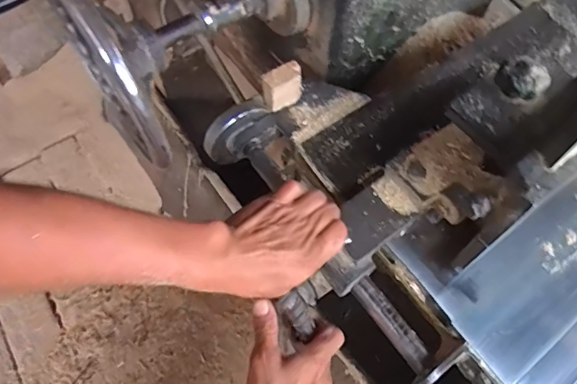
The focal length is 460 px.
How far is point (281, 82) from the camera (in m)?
0.568
